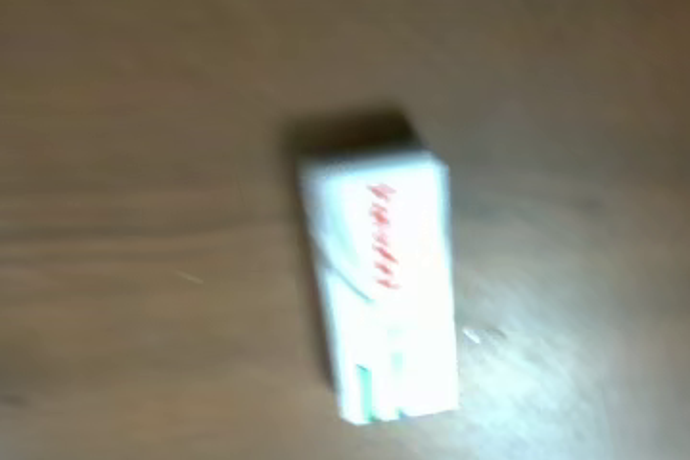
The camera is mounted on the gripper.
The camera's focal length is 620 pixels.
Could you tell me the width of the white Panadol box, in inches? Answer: 2.2
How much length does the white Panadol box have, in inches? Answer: 4.9
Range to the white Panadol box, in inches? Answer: 9.6
